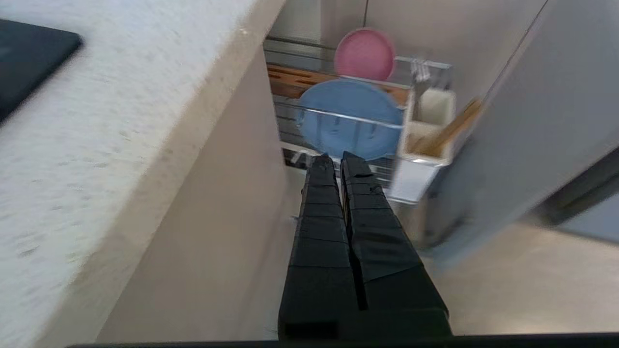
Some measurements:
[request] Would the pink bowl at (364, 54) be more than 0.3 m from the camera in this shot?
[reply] yep
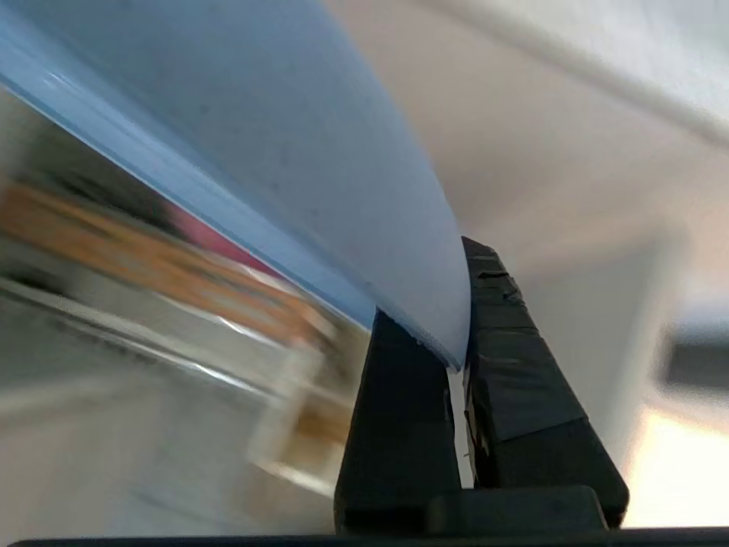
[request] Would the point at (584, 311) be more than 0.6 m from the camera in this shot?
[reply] nope
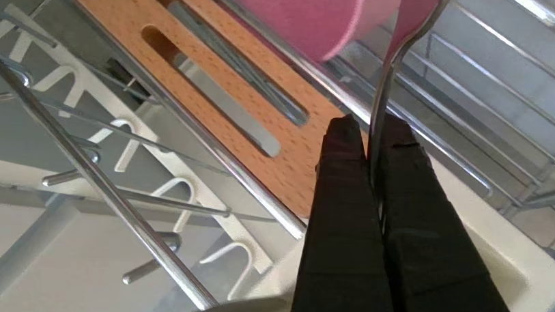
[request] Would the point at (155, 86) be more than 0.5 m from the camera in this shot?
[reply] nope
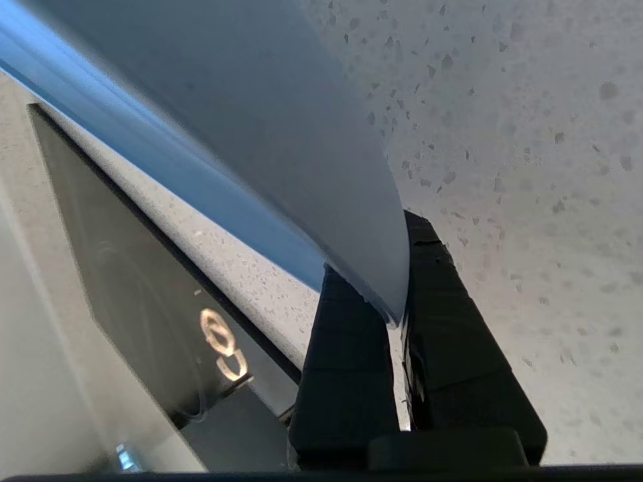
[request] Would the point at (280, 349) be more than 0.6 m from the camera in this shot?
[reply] nope
